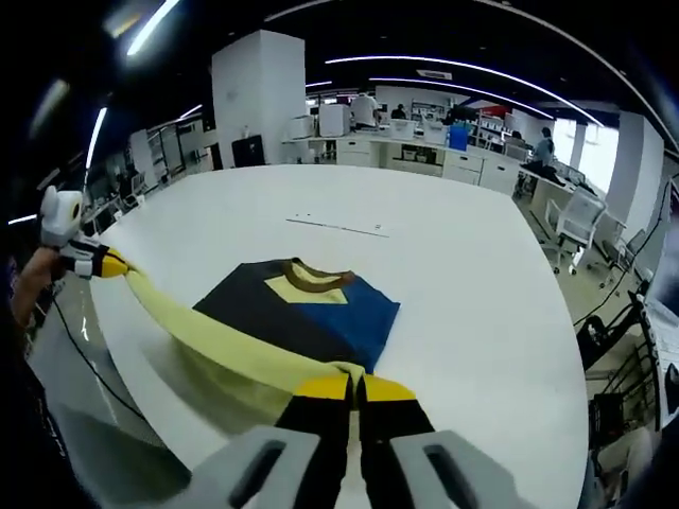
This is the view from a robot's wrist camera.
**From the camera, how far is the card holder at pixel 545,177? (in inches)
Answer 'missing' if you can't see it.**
missing

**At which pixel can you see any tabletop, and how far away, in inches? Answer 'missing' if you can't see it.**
467,276, 15.8 inches

